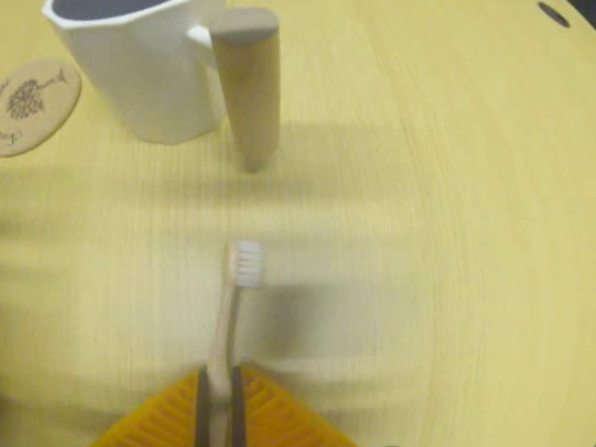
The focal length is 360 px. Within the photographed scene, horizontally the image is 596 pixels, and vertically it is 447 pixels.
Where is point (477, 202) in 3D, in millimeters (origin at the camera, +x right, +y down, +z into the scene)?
(109, -15, 198)

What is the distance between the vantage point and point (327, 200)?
0.187m

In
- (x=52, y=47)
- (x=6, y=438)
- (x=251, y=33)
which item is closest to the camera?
(x=251, y=33)

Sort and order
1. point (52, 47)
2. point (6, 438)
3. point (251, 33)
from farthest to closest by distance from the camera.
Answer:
1. point (52, 47)
2. point (6, 438)
3. point (251, 33)

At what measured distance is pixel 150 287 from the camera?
163mm

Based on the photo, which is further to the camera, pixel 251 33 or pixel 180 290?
pixel 180 290

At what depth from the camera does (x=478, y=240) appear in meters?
0.191

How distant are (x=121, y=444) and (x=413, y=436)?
0.150 meters

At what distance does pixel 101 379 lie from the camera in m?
0.146

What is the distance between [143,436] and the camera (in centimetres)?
8.5

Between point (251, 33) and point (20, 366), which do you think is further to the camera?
point (20, 366)

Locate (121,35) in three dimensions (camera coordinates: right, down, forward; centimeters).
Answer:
(-5.8, -8.0, 10.5)

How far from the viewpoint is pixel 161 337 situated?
15.7 cm

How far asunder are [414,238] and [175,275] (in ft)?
0.408

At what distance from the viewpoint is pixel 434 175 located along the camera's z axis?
0.654 ft

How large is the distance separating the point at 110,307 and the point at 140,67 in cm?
12.9

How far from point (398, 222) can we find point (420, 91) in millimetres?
106

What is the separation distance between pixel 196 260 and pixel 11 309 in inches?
4.44

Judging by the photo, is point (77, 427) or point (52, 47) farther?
point (52, 47)

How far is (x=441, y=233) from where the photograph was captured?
18.9cm

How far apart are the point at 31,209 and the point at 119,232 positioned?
62 millimetres

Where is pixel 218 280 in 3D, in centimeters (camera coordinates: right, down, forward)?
(-3.7, 3.1, 16.8)

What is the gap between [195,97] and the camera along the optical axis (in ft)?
0.521
